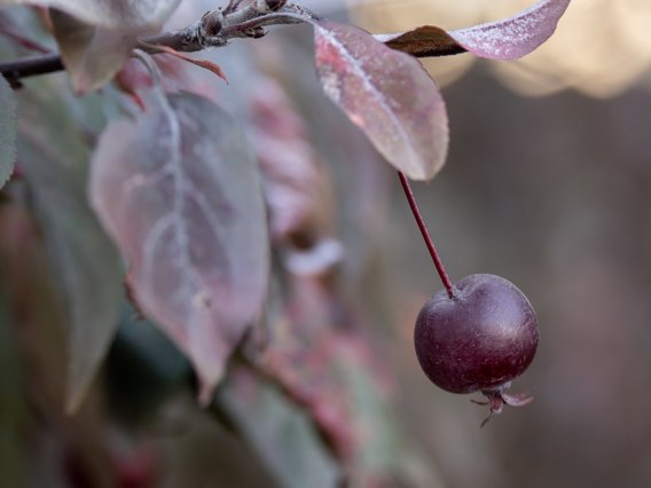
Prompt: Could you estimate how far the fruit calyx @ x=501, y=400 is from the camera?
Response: 10.2 inches

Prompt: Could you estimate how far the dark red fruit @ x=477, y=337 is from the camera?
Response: 9.9 inches

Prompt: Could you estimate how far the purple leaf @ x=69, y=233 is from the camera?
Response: 12.0 inches

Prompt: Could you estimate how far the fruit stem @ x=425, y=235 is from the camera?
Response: 10.1 inches

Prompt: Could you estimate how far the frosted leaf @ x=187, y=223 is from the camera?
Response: 9.8 inches

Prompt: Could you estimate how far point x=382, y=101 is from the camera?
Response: 8.7 inches

